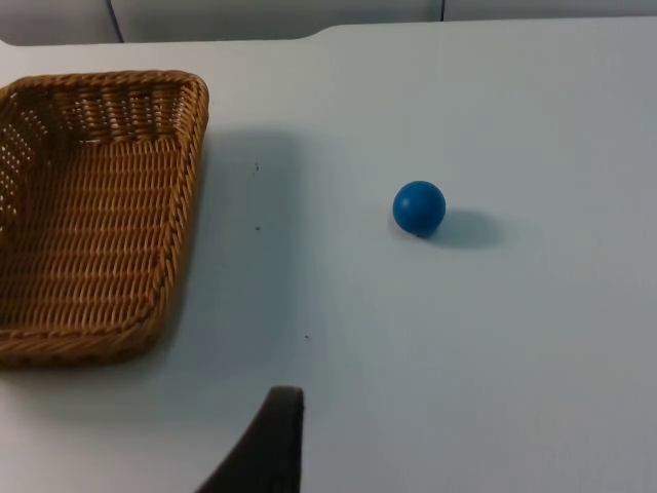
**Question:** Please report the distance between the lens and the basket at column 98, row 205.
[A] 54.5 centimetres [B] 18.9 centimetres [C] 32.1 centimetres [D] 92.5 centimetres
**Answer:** A

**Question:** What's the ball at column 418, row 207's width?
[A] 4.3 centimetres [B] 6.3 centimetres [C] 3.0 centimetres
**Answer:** A

